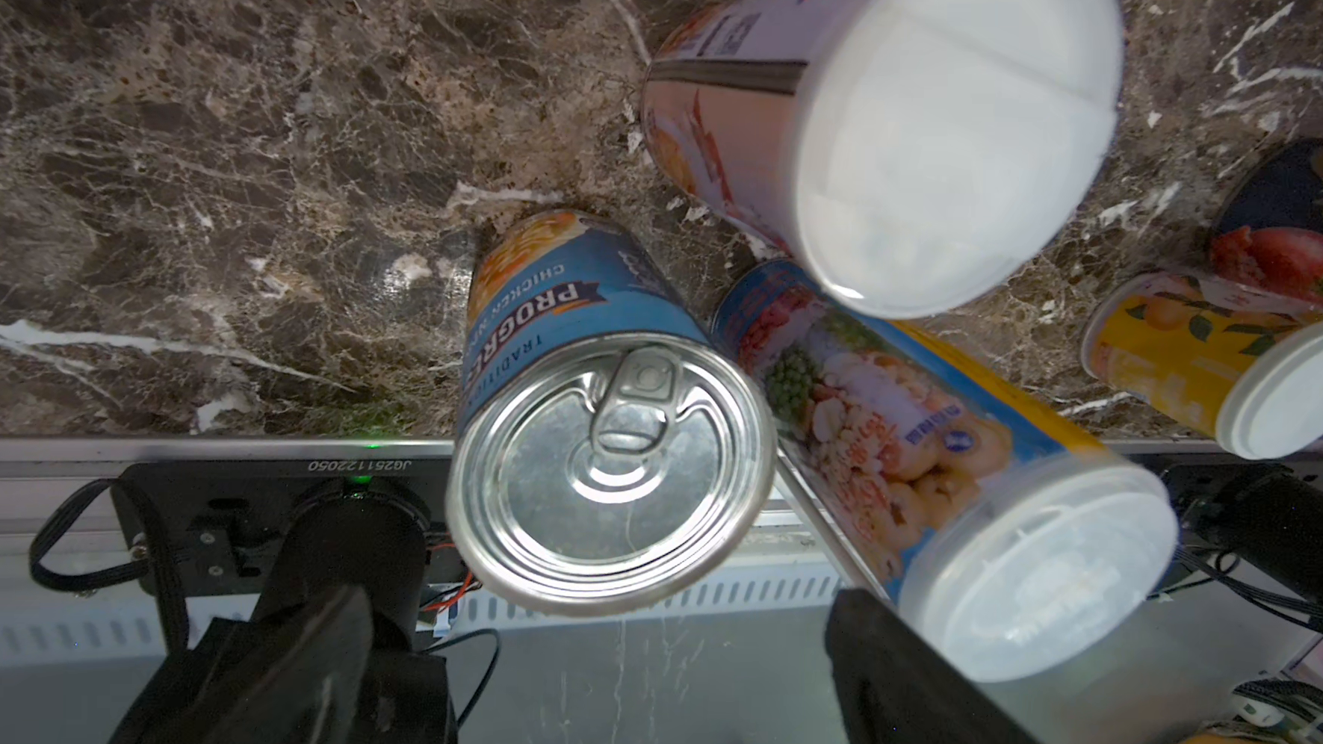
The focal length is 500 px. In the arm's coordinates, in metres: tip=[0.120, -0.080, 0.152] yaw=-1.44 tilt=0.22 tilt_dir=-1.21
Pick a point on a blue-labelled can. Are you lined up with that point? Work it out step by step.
Blue-labelled can: pixel (615, 456)
Going straight down, the gripper lands at: (566, 483)
Error right in the picture ≈ 0.013 m
Error up in the picture ≈ 0.005 m
Picture right, in the arm's axes = (cos(yaw), sin(yaw)) = (cos(-1.44), sin(-1.44)) = (0.130, -0.991)
Picture up, in the arm's axes = (-sin(yaw), cos(yaw)) = (0.991, 0.130)
Move = error right × picture right + error up × picture up = 0.013 × (0.130, -0.991) + 0.005 × (0.991, 0.130) = (0.007, -0.012) m
Target = tip + move = (0.120, -0.080) + (0.007, -0.012) = (0.127, -0.092) m
Distance to move = √(0.007² + (-0.012)²) = 0.014 m
Lined up (within 0.02 m)? 0.014 < 0.02, so yes
